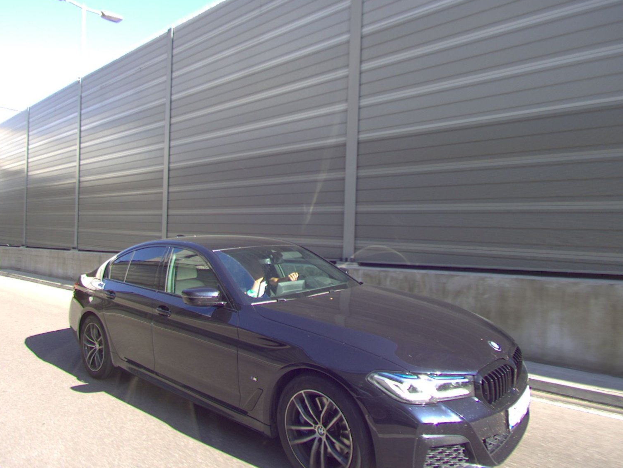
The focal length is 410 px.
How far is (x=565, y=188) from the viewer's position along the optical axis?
445cm

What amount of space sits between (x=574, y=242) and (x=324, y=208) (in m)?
3.18

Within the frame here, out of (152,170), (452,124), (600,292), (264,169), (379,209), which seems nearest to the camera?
(600,292)

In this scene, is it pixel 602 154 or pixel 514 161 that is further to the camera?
pixel 514 161

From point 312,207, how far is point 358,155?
1.08 metres

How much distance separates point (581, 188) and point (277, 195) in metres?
4.24

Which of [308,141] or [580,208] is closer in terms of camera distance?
[580,208]

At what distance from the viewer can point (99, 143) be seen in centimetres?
1131

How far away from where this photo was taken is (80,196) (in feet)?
39.5

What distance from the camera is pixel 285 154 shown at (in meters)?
6.88

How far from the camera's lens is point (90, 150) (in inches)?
458

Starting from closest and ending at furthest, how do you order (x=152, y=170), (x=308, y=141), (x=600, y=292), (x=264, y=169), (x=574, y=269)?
(x=600, y=292) → (x=574, y=269) → (x=308, y=141) → (x=264, y=169) → (x=152, y=170)

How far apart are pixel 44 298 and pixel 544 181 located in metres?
10.5

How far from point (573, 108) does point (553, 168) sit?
61cm

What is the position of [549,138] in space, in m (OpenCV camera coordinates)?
(2.52, -0.99, 4.53)

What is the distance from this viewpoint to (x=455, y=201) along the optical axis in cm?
513

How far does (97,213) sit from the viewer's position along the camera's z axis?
11.4 m

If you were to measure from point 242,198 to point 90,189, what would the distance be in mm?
6634

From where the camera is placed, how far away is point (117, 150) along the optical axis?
10.6 m

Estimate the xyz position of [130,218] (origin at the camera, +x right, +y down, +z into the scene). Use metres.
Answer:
(-4.53, -0.36, 10.10)

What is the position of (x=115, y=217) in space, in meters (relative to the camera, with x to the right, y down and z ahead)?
(-5.19, -0.43, 10.68)

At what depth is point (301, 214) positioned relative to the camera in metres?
6.67

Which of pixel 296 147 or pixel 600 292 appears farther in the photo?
pixel 296 147
